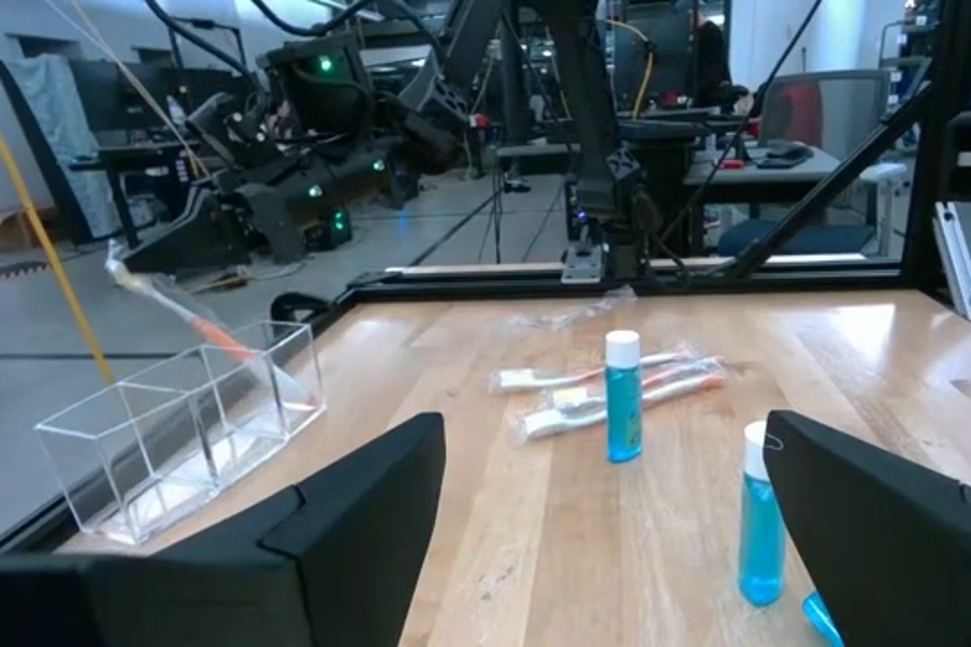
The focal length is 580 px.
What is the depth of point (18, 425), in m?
2.321
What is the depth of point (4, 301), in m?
3.982
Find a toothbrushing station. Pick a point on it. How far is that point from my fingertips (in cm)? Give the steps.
Where the fingertips would meet: at (602, 431), depth ≈ 11.0 cm
Toothbrushing station: at (175, 432), depth ≈ 46.8 cm
Ahead = object depth − fingertip depth = 46.8 − 11.0 = 35.8 cm
Right of the fingertips ≈ -31.2 cm
Down from the fingertips ≈ 6.4 cm
Distance = √(ahead² + right² + down²) = √(35.8² + (-31.2)² + 6.4²) = 47.9 cm
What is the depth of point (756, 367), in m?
0.531
